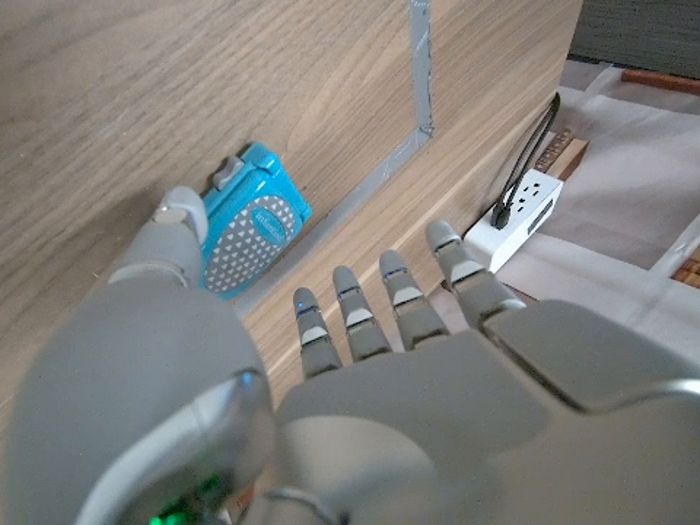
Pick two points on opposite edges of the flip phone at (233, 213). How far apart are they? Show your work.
Actual size: about 5.1 cm
Endpoints: (208, 191), (279, 254)
Size in pixels = sqrt((279 - 208)^2 + (254 - 191)^2) = 95 px
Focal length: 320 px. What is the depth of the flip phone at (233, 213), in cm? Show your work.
Distance from the camera = focal length * actual size / size in pixels = 320 * 5.1 / 95 = 17.2 cm
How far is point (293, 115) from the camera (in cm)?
18.8
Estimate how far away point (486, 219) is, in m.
0.435
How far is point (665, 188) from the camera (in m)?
0.428
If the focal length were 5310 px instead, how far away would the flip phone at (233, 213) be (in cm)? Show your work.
Distance from the camera = focal length * actual size / size in pixels = 5310 * 5.1 / 95 = 285.1 cm
